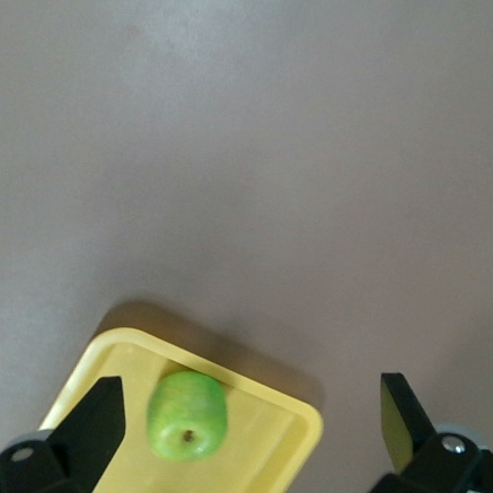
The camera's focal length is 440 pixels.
check: width of the green apple at (186, 405) < 18 cm? True or false?
true

please estimate depth for the green apple at (186, 405)
[cm] Roughly is fine.
It's roughly 40 cm from the lens.

